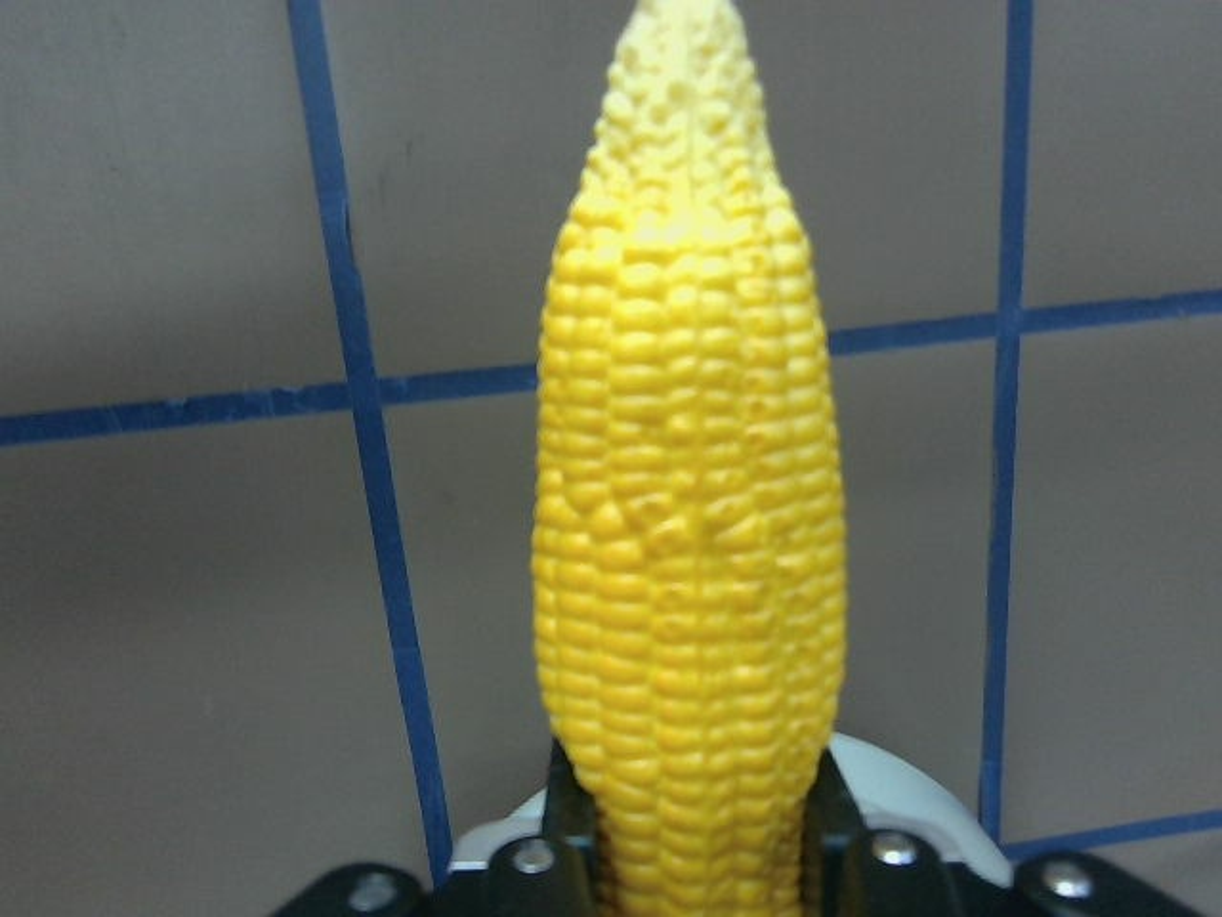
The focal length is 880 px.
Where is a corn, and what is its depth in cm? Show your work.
Pixel: (690, 562)
Opposite edges: (537, 458), (837, 458)
Size in pixels = 837 - 537 = 300 px
Physical size ≈ 4.3 cm
Depth = focal length × physical size / size in pixels = 880 × 4.3 / 300 = 12.6 cm
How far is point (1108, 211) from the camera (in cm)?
32.9
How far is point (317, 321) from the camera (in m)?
0.29
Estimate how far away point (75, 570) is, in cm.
30.3
